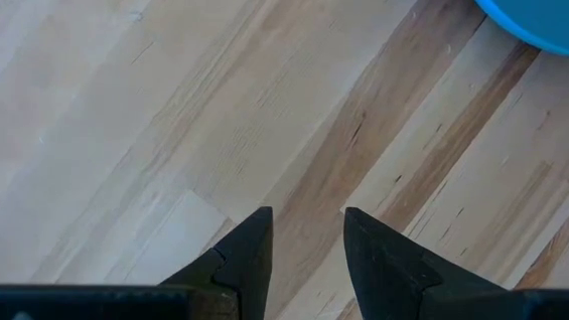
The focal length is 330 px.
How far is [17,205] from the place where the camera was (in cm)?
20.4

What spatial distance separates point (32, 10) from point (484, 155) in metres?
0.308

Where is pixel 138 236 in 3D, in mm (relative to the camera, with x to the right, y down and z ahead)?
(-95, 50, 209)

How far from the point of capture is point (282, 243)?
0.215 meters

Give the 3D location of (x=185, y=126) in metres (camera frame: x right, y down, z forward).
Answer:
(-0.063, -0.022, 0.210)

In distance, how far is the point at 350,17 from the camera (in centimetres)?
21.5

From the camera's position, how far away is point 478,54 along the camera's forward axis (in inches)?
8.68

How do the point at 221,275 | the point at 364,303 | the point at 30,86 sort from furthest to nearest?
the point at 30,86 > the point at 364,303 > the point at 221,275

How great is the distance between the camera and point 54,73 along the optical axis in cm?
20.4

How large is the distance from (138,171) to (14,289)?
7.31 inches

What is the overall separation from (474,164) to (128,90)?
0.770ft

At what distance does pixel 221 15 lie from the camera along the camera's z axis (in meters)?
0.210

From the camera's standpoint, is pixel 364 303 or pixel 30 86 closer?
pixel 364 303

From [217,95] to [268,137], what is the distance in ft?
0.140

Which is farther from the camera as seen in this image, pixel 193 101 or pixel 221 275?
pixel 193 101

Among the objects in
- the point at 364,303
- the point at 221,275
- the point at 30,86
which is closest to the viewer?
the point at 221,275

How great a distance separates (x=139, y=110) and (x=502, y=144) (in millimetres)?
243

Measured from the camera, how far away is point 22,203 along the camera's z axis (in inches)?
8.05

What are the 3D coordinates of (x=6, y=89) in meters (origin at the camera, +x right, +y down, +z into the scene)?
(-0.174, -0.045, 0.202)

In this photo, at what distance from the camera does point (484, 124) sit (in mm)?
222

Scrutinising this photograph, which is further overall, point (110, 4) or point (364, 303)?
point (110, 4)

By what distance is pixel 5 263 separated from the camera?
0.671 ft

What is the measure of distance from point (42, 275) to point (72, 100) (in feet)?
0.375
